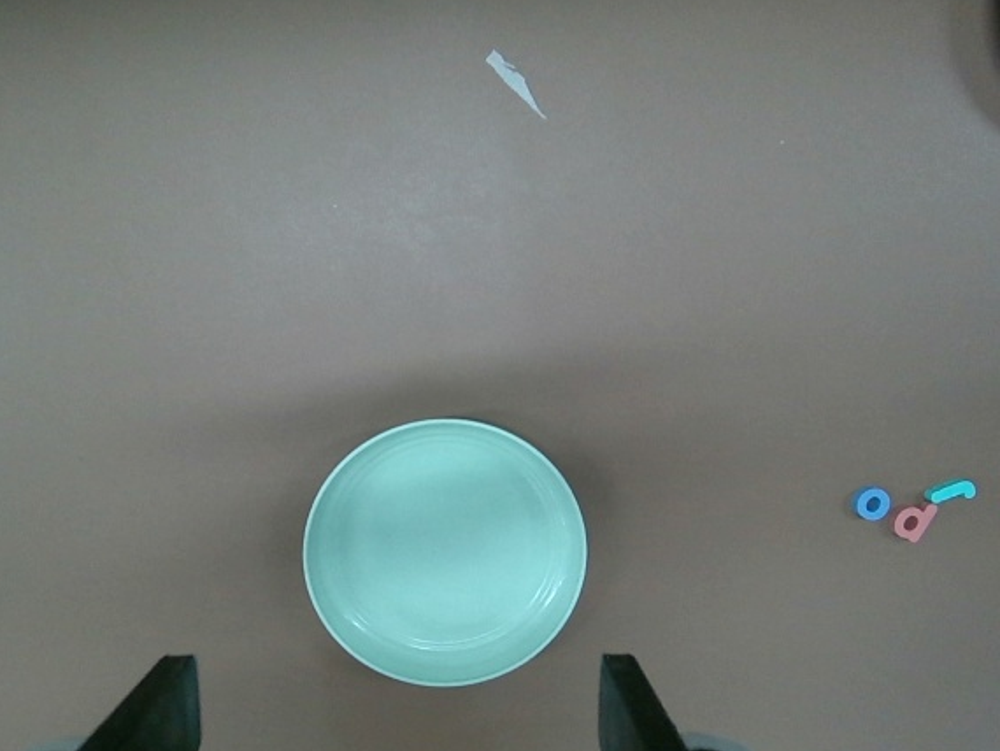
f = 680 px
Input: At what distance from the camera does the green plate appear? No need to be exact.
Output: 50 cm.
Input: will need to grip the green plate, how wide is it
No need to be exact.
Output: 20 cm.
